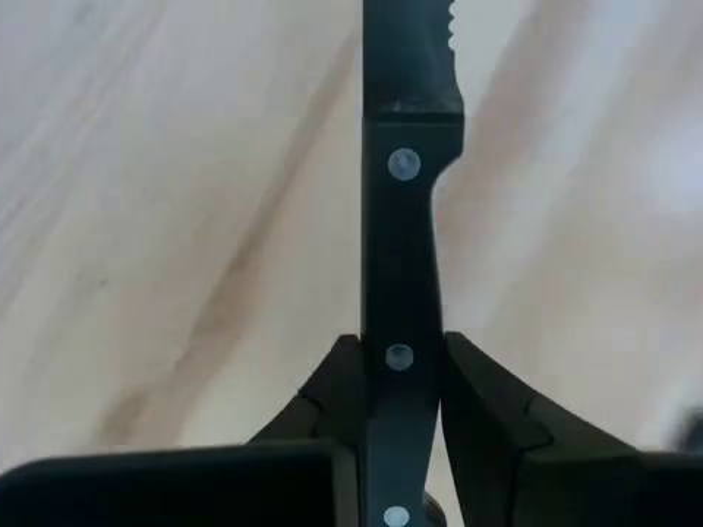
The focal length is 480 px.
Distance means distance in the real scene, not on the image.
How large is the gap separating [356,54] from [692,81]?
137 millimetres

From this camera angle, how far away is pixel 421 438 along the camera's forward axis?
96 millimetres

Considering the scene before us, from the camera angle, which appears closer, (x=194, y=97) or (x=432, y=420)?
(x=432, y=420)

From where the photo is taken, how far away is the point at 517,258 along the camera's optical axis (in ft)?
0.568

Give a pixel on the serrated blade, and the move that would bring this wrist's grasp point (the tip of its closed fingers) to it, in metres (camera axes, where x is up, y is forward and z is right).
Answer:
(409, 37), offset (0.061, -0.023, -0.001)

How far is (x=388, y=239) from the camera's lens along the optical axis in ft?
0.294

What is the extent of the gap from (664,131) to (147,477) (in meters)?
0.213

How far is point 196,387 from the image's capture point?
14.9 cm

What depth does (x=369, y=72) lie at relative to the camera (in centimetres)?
8.7

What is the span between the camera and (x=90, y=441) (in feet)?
0.467

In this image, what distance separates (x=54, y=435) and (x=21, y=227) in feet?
0.201

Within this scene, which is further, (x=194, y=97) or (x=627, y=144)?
(x=627, y=144)

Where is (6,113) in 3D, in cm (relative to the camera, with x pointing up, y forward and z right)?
(3.9, 12.3, -8.9)

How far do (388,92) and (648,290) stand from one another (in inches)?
6.44

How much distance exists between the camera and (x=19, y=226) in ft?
0.420

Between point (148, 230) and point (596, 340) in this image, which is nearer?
point (148, 230)

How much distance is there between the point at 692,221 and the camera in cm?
19.4

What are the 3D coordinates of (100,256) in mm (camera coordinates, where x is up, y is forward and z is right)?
(2, 135, -71)
